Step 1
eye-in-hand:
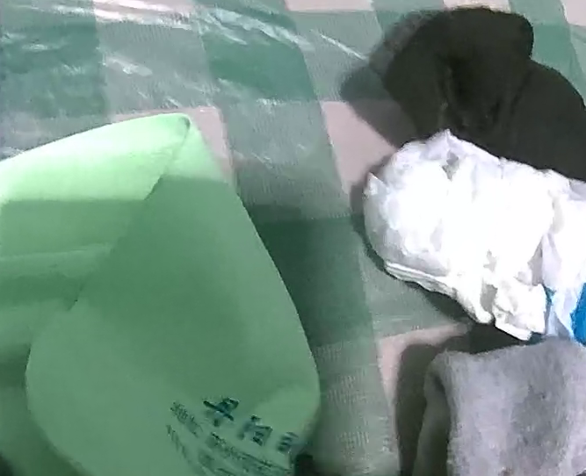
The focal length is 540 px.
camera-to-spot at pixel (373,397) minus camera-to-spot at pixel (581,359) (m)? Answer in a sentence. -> The additional distance from the camera to the spot at pixel (373,397), beyond the spot at pixel (581,359), is 0.03 m.
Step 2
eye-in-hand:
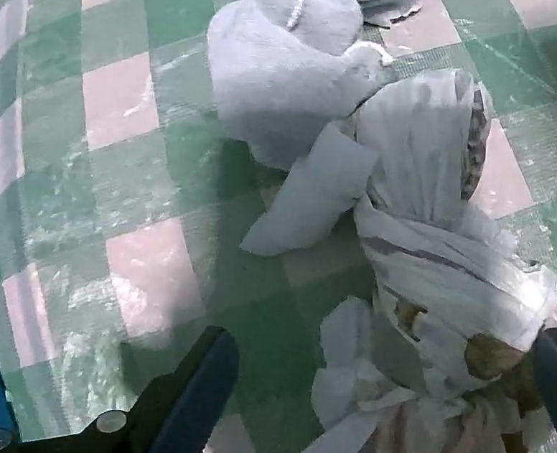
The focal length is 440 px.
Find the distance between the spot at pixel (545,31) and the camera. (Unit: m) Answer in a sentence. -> The distance from the camera to the spot at pixel (545,31) is 0.14 m.
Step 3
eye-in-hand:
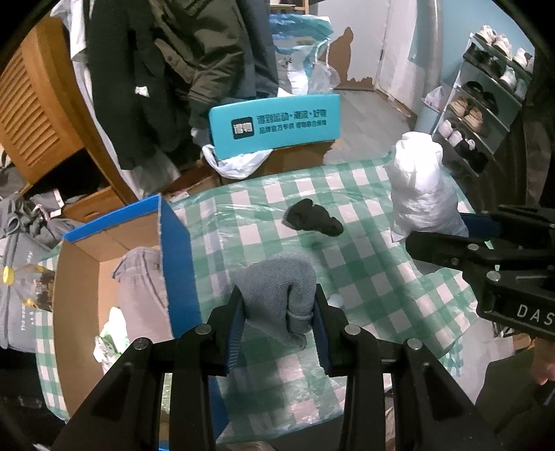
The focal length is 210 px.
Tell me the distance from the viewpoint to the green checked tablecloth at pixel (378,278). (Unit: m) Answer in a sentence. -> From where the picture was taken, the green checked tablecloth at pixel (378,278) is about 0.31 m away.
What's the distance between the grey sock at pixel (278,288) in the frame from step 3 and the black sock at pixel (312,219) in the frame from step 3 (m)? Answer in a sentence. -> distance from the grey sock at pixel (278,288) in the frame from step 3 to the black sock at pixel (312,219) in the frame from step 3 is roughly 0.24 m
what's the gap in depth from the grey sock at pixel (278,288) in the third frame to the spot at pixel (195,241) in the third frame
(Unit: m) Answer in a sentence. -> The distance from the camera to the spot at pixel (195,241) in the third frame minus the distance to the grey sock at pixel (278,288) in the third frame comes out to 0.24 m.
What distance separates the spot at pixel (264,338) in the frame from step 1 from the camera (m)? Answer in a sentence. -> The camera sees the spot at pixel (264,338) in the frame from step 1 at a depth of 0.12 m.
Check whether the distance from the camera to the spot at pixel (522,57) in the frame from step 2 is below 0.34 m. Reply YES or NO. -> YES.
